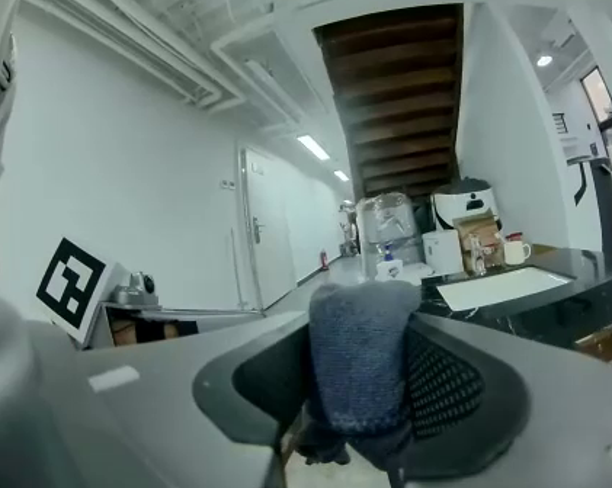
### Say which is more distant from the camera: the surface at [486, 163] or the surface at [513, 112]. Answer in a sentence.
The surface at [486, 163] is farther.

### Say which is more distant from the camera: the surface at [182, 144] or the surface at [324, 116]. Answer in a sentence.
The surface at [324, 116] is farther.

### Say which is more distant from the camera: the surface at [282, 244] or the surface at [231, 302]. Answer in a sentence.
The surface at [282, 244] is farther.

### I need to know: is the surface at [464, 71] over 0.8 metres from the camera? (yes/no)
Yes

